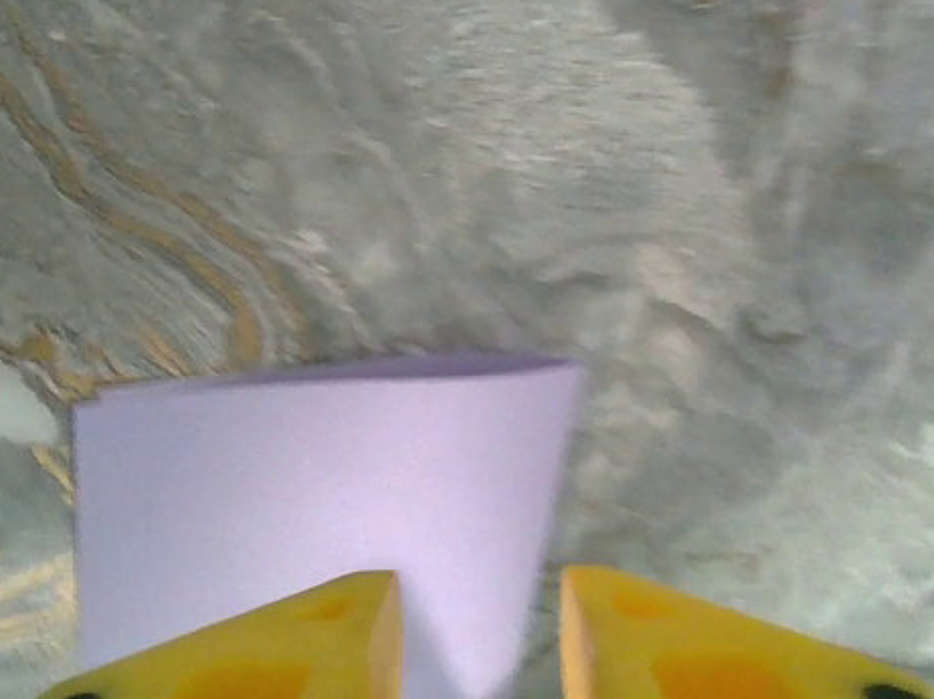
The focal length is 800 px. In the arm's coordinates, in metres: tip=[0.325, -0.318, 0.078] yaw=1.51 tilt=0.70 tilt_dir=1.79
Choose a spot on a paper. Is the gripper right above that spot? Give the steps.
Paper: at (314, 473)
Spot straight below the gripper: (254, 438)
Error right in the picture: about 0.012 m
Error up in the picture: about -0.010 m
Picture right, in the arm's axes = (cos(yaw), sin(yaw)) = (cos(1.51), sin(1.51)) = (0.061, 0.998)
Picture up, in the arm's axes = (-sin(yaw), cos(yaw)) = (-0.998, 0.061)
Move = error right * picture right + error up * picture up = 0.012 * (0.061, 0.998) + (-0.010) * (-0.998, 0.061) = (0.011, 0.011) m
New position = tip + move = (0.325, -0.318) + (0.011, 0.011) = (0.336, -0.307) m
Distance to move = sqrt(0.011^2 + 0.011^2) = 0.016 m
Lined up (within 0.02 m)? 0.016 < 0.02, so yes
